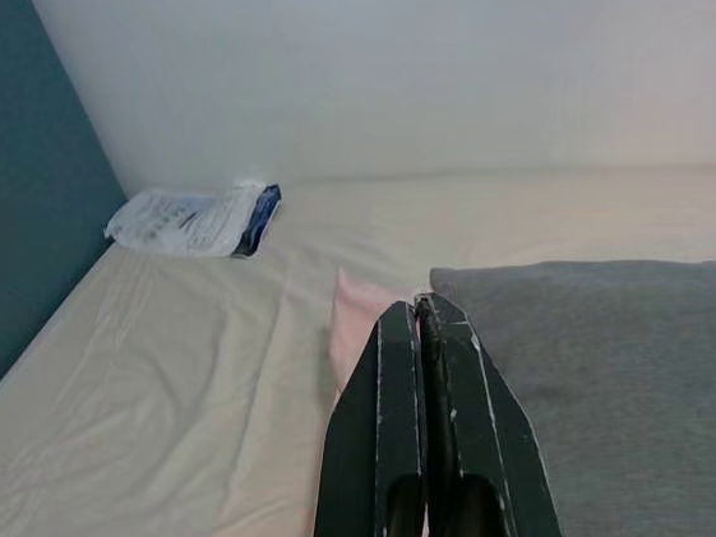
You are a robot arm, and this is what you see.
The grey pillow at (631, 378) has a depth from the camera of 0.254 m.
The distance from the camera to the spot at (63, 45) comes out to 0.837 m.
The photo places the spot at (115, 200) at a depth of 0.959 m.
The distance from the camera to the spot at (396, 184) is 0.893 m.
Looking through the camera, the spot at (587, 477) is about 0.233 m away.
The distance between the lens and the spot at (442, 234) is 0.778 m.
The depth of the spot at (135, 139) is 0.927 m.
